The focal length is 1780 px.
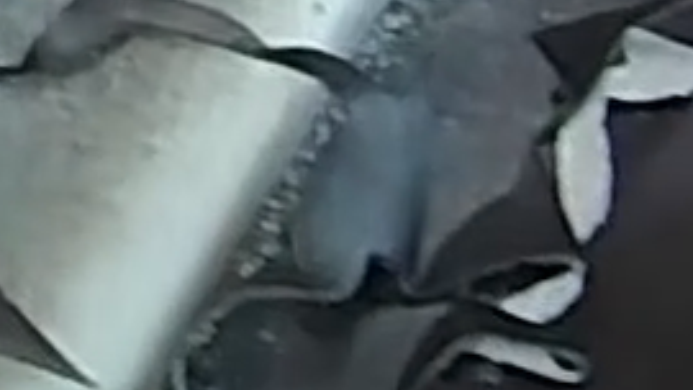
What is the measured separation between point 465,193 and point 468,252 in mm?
22

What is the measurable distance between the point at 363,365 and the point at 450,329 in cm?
2.7

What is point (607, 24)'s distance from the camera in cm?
54.9

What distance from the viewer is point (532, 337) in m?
0.500

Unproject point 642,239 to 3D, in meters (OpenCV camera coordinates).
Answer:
(0.086, 0.013, 0.514)

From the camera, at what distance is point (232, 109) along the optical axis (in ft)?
1.684

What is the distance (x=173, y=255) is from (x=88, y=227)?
25mm

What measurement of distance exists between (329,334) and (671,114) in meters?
0.123

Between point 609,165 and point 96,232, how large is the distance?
0.506ft

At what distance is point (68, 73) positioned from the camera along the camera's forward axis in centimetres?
52.1

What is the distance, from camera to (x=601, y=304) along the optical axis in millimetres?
504

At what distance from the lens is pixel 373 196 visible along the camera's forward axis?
19.87 inches

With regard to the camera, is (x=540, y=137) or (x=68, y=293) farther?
(x=540, y=137)

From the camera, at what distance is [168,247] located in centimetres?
49.6

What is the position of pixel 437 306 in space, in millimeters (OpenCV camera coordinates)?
(26, 32, 516)

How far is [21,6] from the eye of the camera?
0.531m

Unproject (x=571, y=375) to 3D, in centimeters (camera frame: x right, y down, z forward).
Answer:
(6.2, 5.0, 49.0)

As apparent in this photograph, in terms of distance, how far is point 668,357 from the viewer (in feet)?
1.585

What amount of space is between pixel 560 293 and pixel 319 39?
0.342 ft
